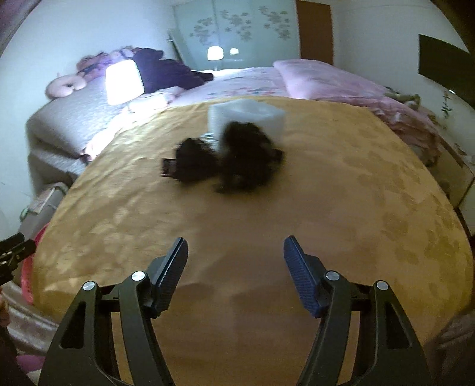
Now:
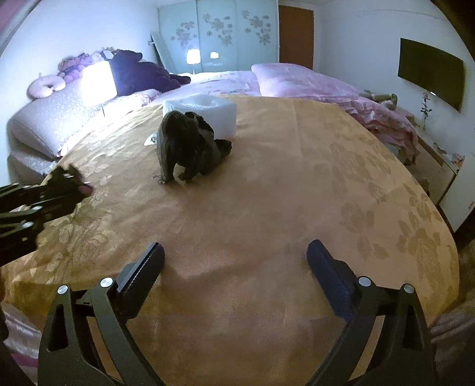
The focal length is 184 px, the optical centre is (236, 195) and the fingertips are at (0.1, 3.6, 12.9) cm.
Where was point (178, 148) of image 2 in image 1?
[234, 157]
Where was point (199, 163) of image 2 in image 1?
[257, 173]
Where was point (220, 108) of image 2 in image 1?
[274, 118]
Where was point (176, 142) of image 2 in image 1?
[234, 152]
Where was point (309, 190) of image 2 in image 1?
[355, 201]
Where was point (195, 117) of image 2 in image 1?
[254, 128]
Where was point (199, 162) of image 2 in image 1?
[257, 172]
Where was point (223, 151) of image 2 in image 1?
[278, 161]
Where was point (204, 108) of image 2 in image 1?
[257, 117]
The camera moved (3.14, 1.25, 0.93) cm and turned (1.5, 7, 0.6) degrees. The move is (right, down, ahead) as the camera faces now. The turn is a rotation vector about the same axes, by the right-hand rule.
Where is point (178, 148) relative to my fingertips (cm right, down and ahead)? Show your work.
Match in image 1: (234, 157)
Lens distortion: too large to triangulate
Estimated depth ≈ 13.9 cm
Right of the camera ≈ -4.6 cm
Down from the camera ≈ -3.8 cm
Offset = (right, down, depth) − fingertips = (-4.6, -3.8, 13.9) − (0.1, 3.6, 12.9) = (-4.7, -7.4, 1.0) cm
If I closed now, would that point be between the fingertips? no
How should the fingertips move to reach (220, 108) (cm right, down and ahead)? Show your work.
Match in image 1: (274, 118)
Lens distortion: too large to triangulate
Estimated depth ≈ 17.8 cm
Right of the camera ≈ -1.6 cm
Down from the camera ≈ -9.2 cm
Offset = (right, down, depth) − fingertips = (-1.6, -9.2, 17.8) − (0.1, 3.6, 12.9) = (-1.7, -12.8, 4.9) cm
If I closed now, would that point be between the fingertips? no
